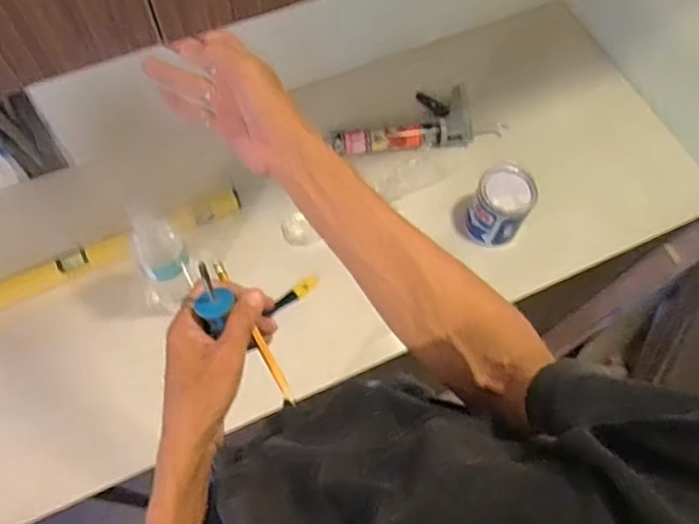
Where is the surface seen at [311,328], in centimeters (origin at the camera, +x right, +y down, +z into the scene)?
(-6.4, 11.4, 102.0)

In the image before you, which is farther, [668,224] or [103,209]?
[668,224]

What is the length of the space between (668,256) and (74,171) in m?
1.278

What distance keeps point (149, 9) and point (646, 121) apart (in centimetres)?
111.7

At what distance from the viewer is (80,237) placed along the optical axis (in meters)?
1.180

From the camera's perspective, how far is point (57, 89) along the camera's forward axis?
3.567ft

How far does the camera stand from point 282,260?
106.5 centimetres

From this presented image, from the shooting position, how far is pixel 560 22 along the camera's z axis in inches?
49.54

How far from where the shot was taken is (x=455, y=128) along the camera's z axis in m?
1.197

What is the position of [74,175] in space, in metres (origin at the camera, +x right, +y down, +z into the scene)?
(-0.533, -0.168, 1.153)

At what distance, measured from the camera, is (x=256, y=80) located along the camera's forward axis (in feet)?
1.496

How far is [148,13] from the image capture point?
0.477 meters

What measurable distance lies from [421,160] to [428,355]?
743 mm

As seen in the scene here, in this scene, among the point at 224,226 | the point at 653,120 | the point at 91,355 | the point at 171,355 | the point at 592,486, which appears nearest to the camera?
the point at 592,486

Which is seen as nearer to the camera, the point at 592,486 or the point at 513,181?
the point at 592,486

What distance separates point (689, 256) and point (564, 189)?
0.998 ft

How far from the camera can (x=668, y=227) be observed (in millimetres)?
1302

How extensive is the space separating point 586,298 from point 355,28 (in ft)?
2.888

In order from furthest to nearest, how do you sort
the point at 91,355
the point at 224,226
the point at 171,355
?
the point at 224,226
the point at 91,355
the point at 171,355

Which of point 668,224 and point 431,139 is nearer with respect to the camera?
point 431,139

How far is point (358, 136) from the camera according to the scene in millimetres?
1155

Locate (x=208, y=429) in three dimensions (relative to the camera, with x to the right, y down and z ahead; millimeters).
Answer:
(-100, 119, 422)

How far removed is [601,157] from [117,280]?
1.044m
